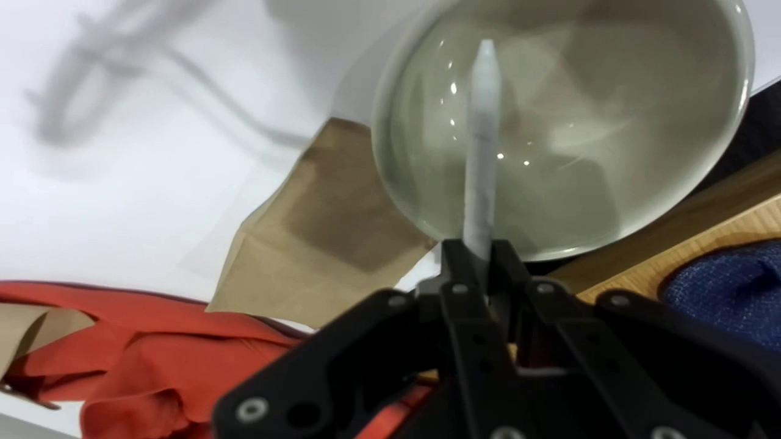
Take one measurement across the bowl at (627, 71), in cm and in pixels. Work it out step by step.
Physical size ≈ 13.4 cm
Edges: (372, 130), (735, 130)
Size in pixels = 735 - 372 = 363 px
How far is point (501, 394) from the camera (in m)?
0.079
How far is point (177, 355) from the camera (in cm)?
32.1
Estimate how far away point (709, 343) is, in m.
0.102
